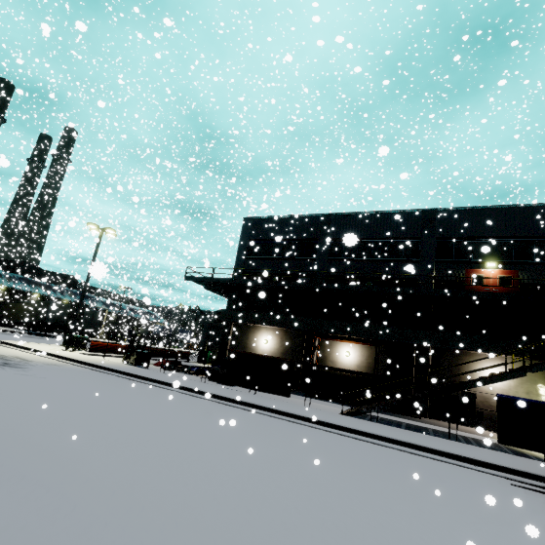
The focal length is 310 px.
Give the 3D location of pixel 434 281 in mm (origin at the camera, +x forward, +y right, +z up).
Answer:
(22808, 11718, -706)

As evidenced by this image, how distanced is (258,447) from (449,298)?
1740 centimetres

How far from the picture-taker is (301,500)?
5.58 meters

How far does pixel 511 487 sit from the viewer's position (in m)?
8.55

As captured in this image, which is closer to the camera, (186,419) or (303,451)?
(303,451)

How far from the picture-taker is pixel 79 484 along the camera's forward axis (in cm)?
482

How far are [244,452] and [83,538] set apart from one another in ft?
15.0

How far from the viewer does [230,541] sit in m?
4.01

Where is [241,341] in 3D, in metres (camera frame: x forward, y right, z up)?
(27.49, -2.78, -6.23)

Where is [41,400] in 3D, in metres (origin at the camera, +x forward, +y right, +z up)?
(9.38, -7.14, -3.97)

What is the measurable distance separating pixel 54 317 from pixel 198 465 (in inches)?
1669

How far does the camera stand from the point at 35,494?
431 centimetres

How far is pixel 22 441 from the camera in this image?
610 centimetres

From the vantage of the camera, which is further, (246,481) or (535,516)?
(535,516)

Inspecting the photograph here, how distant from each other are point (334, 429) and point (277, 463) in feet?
18.0

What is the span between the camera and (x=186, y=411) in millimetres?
11084

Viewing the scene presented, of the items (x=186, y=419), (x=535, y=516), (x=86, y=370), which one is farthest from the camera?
(x=86, y=370)

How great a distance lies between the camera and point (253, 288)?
92.5ft

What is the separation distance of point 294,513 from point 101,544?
2.94 metres

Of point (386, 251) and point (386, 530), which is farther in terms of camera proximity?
point (386, 251)

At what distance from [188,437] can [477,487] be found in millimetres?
7696

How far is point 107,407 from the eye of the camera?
32.4 ft

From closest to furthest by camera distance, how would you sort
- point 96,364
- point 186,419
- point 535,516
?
point 535,516 → point 186,419 → point 96,364
